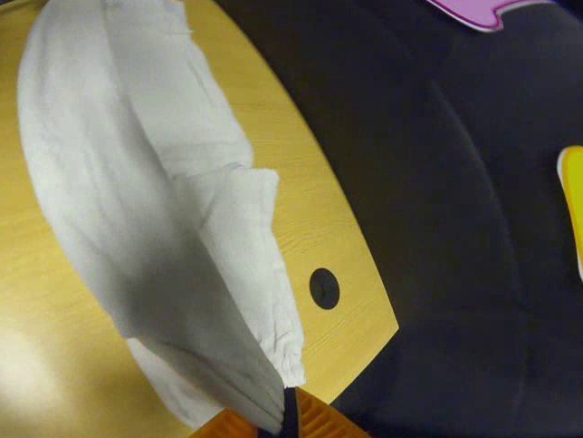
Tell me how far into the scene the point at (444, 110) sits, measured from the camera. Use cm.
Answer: 27 cm
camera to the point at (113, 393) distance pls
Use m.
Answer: 0.15 m
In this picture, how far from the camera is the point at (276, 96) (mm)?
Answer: 449 mm
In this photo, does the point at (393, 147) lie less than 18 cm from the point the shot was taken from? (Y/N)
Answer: N
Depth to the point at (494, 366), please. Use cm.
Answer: 27 cm
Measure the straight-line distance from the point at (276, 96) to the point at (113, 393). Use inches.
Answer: 20 in
